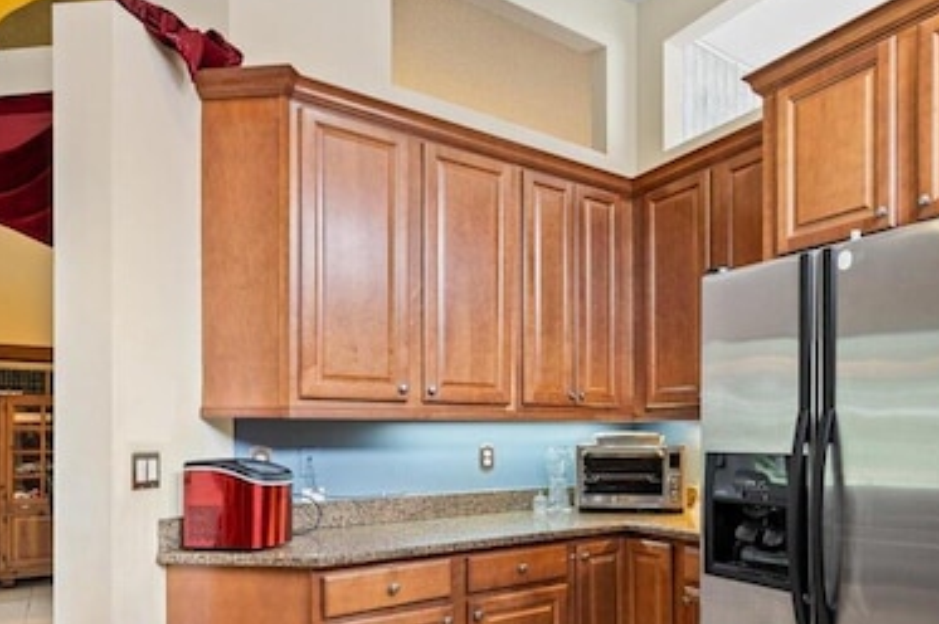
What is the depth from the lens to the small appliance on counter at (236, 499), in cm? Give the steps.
Edges: (181, 505), (293, 505)
Real size across the line of sight ~ 34.8 cm
Size in the image = 293 - 181 = 112 px
Focal length ~ 710 px
Distance = focal length * real size / size in the image = 710 * 34.8 / 112 = 220.6 cm
